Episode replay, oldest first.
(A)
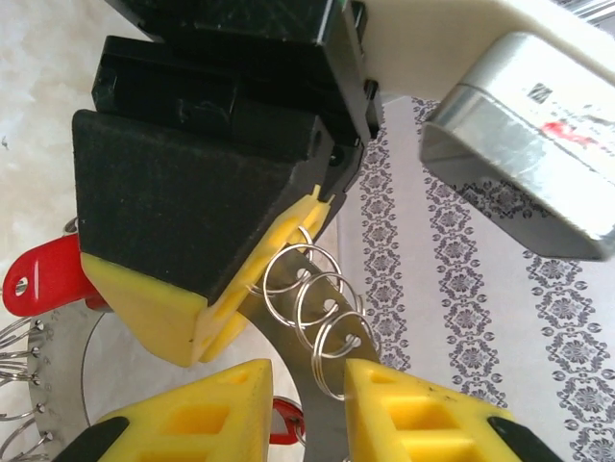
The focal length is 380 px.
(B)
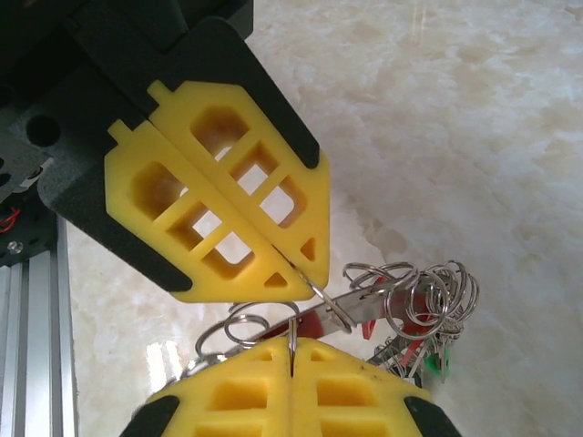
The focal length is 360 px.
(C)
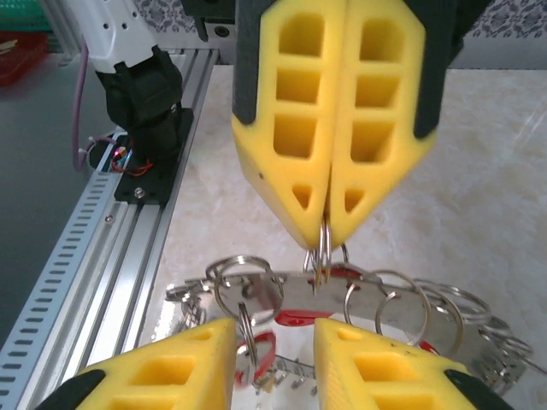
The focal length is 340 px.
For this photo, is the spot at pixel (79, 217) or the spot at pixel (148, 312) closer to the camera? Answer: the spot at pixel (148, 312)
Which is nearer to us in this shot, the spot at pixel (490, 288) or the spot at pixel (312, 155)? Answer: the spot at pixel (312, 155)
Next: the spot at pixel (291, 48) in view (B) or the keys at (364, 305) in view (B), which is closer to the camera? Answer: the keys at (364, 305) in view (B)
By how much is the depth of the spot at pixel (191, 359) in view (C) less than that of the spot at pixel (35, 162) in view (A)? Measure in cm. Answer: 20.5 centimeters
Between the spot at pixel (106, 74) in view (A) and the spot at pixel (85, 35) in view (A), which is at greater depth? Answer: the spot at pixel (85, 35) in view (A)
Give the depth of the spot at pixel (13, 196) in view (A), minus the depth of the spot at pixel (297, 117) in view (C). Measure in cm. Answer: 17.5 centimeters
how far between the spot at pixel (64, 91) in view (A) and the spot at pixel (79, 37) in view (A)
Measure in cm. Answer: about 6.1 centimeters
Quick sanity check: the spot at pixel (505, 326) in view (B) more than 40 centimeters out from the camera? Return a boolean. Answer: false
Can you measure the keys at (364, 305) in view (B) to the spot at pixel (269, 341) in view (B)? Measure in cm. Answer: about 4.1 centimeters
